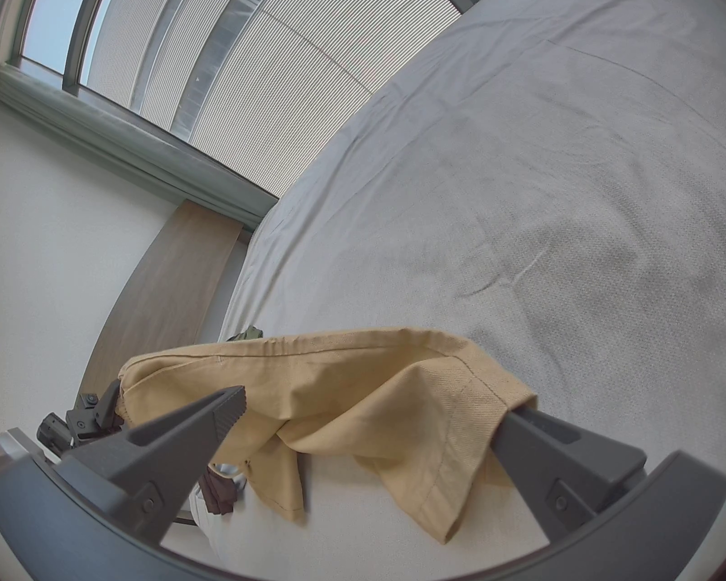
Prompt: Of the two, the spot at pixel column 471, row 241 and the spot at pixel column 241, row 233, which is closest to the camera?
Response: The spot at pixel column 471, row 241.

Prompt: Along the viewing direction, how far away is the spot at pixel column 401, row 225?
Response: 29.7 cm.

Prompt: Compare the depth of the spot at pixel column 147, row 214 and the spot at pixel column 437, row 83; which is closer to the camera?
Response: The spot at pixel column 437, row 83.

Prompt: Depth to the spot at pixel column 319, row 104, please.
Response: 88.4 cm.

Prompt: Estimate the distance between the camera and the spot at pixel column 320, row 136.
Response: 101.0 cm.

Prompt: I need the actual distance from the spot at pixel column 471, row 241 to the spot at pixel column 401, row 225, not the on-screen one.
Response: 11.1 cm.

